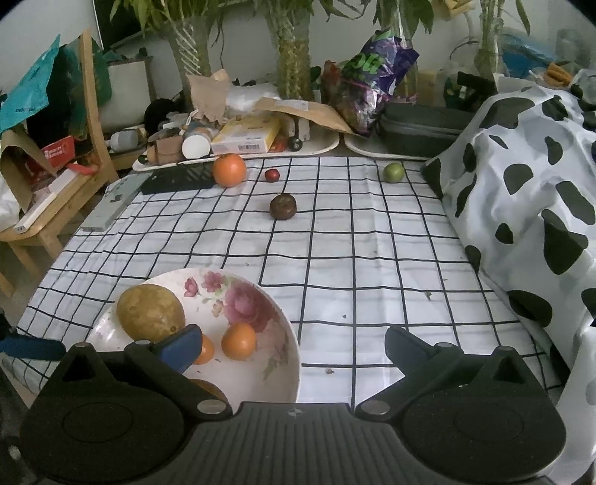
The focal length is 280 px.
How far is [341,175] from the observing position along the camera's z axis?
1.307ft

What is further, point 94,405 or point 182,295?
point 182,295

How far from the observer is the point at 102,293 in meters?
0.28

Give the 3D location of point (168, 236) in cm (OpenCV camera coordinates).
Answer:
(-16.8, -3.1, 34.1)

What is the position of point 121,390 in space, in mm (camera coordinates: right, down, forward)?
(-42, 32, 53)

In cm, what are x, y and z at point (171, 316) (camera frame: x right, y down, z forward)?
(-9.9, 4.6, 20.6)

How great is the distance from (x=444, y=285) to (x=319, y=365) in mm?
147

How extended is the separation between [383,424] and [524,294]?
249mm

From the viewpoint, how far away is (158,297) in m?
0.21

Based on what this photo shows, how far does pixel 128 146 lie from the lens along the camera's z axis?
2.666 feet

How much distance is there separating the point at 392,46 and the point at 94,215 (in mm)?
598

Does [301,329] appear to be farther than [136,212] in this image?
No

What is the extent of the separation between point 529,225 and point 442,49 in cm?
94.2

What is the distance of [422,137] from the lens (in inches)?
14.33

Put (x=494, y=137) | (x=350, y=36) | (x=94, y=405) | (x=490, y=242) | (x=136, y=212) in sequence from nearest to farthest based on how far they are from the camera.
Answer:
(x=94, y=405) < (x=490, y=242) < (x=494, y=137) < (x=136, y=212) < (x=350, y=36)

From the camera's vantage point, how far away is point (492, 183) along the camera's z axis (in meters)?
0.26

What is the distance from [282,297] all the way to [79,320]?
24.7cm

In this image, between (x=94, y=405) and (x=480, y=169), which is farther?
(x=480, y=169)

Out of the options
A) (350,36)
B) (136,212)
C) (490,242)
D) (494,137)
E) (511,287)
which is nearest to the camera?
(511,287)

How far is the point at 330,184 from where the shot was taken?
38.4 centimetres

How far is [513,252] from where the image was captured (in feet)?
0.73

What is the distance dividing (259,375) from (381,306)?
0.12 metres

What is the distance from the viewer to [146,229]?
0.36 meters
